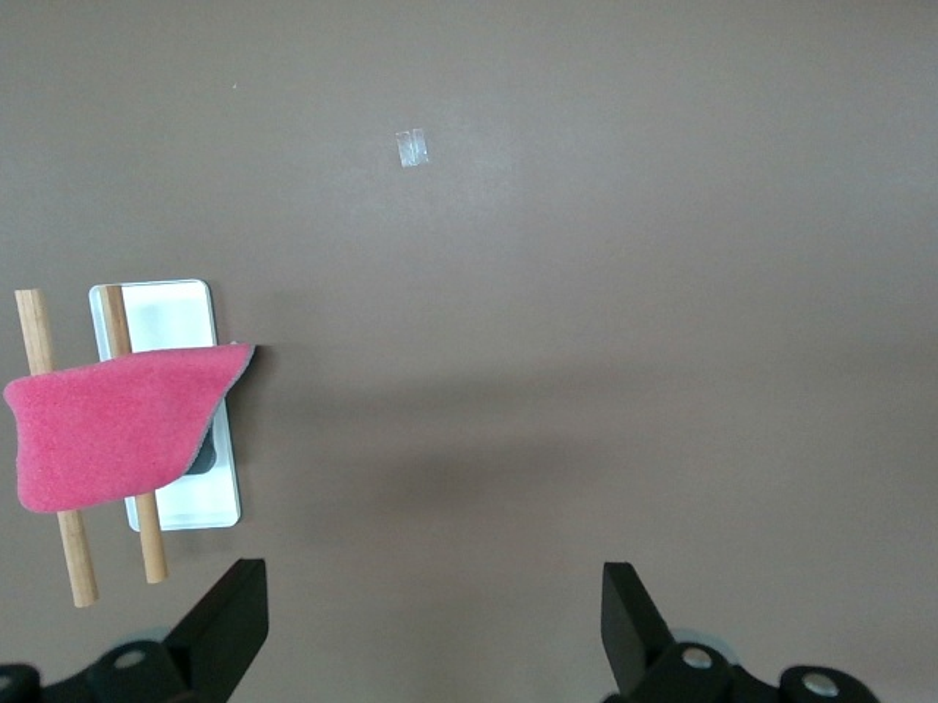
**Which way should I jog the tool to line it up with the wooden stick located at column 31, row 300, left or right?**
left

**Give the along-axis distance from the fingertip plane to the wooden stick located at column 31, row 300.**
232 millimetres

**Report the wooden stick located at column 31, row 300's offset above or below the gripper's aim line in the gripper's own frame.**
up: 81 millimetres

